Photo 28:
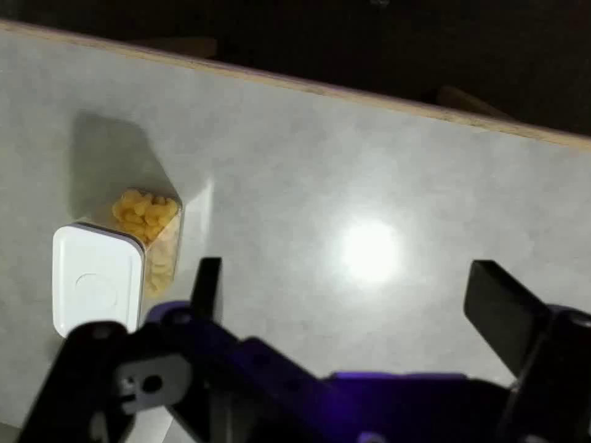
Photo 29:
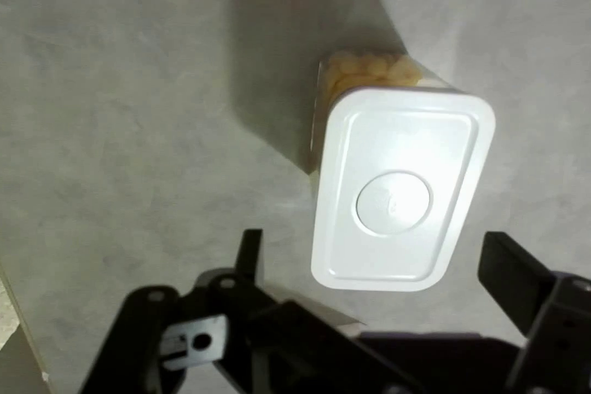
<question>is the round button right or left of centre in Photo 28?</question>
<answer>left</answer>
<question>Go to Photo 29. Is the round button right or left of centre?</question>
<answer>right</answer>
